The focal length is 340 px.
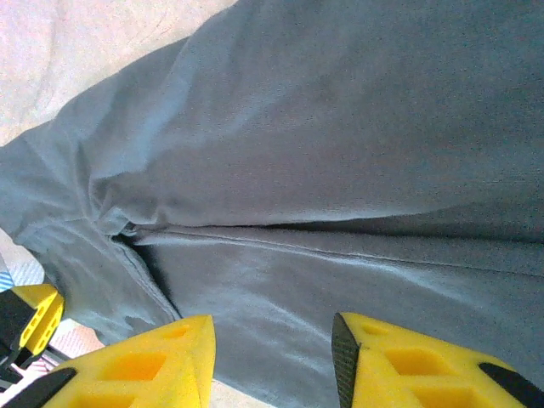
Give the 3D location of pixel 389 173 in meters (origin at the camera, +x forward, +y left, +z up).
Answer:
(0.137, -0.050, 0.013)

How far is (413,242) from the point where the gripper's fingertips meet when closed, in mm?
78

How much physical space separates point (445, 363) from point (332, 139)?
0.335 feet

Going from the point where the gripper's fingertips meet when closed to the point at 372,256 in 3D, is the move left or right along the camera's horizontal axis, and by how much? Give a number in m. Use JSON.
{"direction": "right", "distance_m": 0.045}

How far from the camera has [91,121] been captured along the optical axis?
0.245 meters

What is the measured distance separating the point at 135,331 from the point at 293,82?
0.891 ft

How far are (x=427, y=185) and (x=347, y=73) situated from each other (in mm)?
55

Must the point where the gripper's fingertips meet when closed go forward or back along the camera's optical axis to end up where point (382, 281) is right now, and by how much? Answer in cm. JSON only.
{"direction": "forward", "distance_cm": 6.2}

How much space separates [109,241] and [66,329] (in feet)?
1.008

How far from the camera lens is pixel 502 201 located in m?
0.116

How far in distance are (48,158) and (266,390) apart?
0.261m

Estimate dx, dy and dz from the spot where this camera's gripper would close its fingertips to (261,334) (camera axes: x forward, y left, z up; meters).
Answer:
(0.126, 0.006, -0.050)

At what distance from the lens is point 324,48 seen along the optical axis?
13.6 centimetres

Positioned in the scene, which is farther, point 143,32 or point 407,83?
point 143,32

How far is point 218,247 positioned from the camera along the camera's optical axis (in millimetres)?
214

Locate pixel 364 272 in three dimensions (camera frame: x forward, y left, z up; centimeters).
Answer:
(15.8, -4.6, -3.2)

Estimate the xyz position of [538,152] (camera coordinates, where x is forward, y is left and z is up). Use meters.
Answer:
(0.106, -0.087, 0.017)

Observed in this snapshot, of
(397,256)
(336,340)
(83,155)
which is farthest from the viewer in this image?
(83,155)

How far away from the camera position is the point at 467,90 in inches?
4.42

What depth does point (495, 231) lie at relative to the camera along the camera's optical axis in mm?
120

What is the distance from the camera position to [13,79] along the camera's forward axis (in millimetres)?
324

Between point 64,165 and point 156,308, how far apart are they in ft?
0.464

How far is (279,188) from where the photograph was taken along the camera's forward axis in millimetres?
173

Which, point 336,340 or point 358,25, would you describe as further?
point 358,25

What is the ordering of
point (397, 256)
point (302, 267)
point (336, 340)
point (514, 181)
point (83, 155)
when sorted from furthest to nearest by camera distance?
point (83, 155) > point (302, 267) > point (397, 256) > point (514, 181) > point (336, 340)

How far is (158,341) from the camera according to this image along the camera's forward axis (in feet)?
0.243

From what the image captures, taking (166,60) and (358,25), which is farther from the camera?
(166,60)
